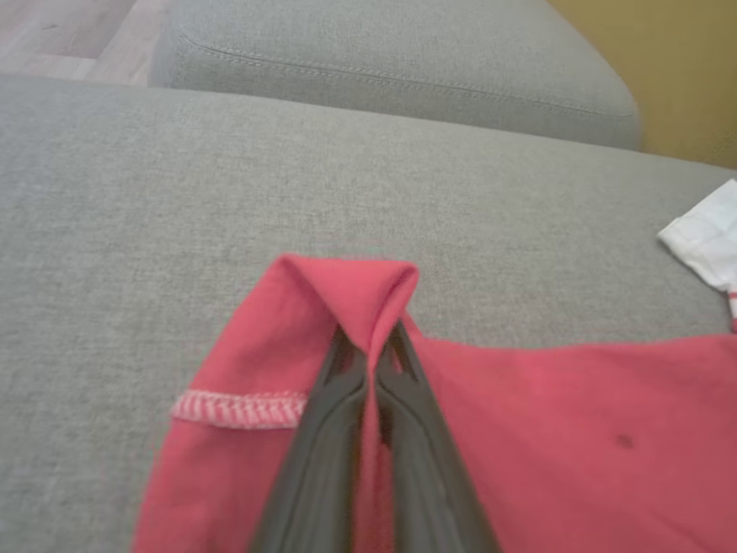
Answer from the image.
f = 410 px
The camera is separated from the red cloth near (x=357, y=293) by 10 cm.
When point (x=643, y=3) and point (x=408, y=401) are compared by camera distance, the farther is point (x=643, y=3).
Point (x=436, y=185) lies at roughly 21 cm from the camera.
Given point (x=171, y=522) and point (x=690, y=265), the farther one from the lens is point (x=690, y=265).
